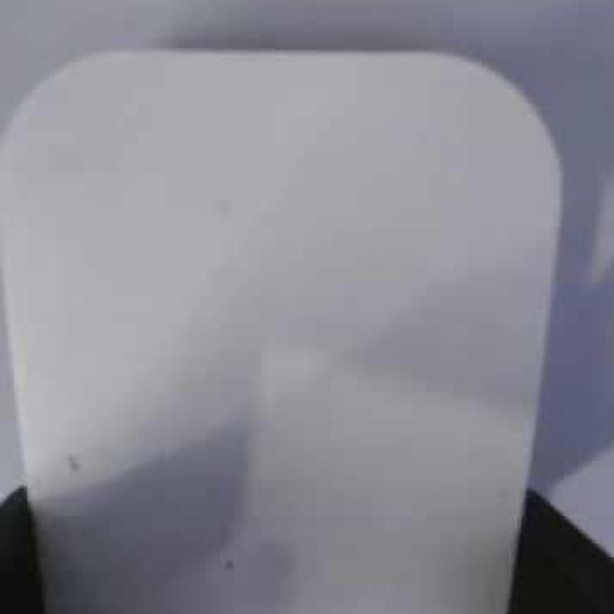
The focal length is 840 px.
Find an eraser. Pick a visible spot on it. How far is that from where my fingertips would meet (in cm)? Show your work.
Where the fingertips would meet: at (271, 537), depth ≈ 12.1 cm
Eraser: at (276, 324), depth ≈ 9.8 cm
Forward = object depth − fingertip depth = 9.8 − 12.1 = -2.3 cm
Right of the fingertips ≈ 0.1 cm
Down from the fingertips ≈ -3.0 cm
Straight-line distance = √(forward² + right² + down²) = √((-2.3)² + 0.1² + (-3.0)²) = 3.8 cm
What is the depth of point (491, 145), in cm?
9.3
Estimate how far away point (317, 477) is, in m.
0.104
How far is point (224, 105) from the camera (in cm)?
9.0
